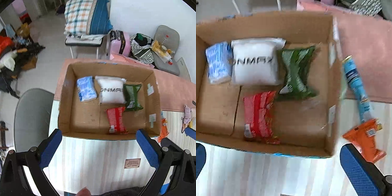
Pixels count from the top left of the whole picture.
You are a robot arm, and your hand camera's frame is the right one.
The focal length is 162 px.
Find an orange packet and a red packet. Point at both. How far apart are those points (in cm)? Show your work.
Orange packet: at (365, 140), depth: about 27.6 cm
Red packet: at (259, 117), depth: about 30.6 cm
Offset across the image: about 21.6 cm
Depth offset = 30.6 - 27.6 = 3.0 cm
Total distance = sqrt(offset across the image^2 + depth offset^2) = sqrt(21.6^2 + 3.0^2) = 21.8 cm
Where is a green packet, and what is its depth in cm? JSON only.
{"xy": [297, 75], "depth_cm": 30.1}
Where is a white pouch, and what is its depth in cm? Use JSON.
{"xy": [254, 64], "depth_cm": 32.4}
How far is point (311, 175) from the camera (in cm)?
30.7
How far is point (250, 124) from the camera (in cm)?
31.2
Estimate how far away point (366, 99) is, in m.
0.299
